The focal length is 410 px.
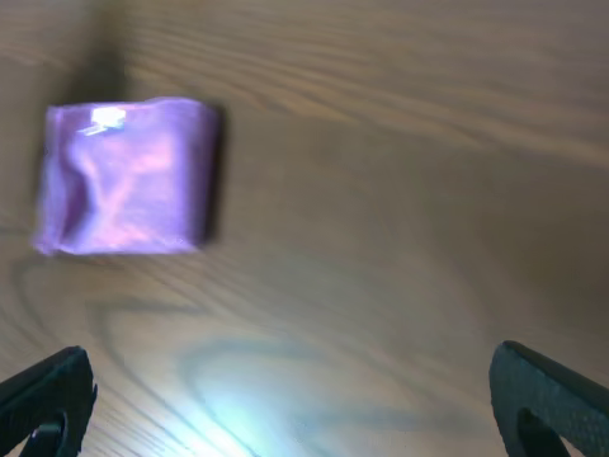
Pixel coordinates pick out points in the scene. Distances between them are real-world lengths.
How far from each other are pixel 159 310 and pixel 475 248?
23.9 centimetres

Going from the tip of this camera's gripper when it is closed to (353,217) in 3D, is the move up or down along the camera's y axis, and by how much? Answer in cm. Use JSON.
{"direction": "up", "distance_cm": 4.2}

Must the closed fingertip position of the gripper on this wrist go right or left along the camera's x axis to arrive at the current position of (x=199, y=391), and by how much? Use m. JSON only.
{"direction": "left", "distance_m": 0.071}

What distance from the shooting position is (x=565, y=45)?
1.020ft

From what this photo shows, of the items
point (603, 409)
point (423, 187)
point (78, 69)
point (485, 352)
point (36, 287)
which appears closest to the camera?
point (603, 409)

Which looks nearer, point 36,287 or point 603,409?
point 603,409

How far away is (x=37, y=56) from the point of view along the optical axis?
0.47 metres

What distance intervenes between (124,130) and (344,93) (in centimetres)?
18.6

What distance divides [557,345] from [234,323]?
20.9 cm

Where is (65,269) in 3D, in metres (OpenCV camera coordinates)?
(-0.217, 0.037, 0.360)

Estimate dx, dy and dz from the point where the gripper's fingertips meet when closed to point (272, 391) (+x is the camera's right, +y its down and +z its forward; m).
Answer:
(-0.017, 0.077, 0.187)

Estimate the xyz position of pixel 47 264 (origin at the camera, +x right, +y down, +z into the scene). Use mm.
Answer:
(-238, 34, 367)

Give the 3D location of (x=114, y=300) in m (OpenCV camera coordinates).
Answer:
(-0.159, 0.060, 0.336)

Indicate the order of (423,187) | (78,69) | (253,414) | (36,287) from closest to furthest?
(253,414) → (423,187) → (36,287) → (78,69)

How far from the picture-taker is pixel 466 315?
26.8 cm

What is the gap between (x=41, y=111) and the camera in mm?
440

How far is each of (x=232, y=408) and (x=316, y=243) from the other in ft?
0.43

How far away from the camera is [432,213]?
294 millimetres

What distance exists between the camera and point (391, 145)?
0.32 meters

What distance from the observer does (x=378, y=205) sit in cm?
30.6

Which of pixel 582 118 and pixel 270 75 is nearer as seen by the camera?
pixel 582 118

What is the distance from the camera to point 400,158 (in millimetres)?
314

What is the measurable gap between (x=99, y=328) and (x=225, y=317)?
4.48 inches

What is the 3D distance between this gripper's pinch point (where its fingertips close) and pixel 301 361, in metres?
0.20

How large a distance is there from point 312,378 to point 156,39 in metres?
0.38

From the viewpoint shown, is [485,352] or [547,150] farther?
[547,150]

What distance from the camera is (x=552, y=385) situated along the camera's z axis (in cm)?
7.5
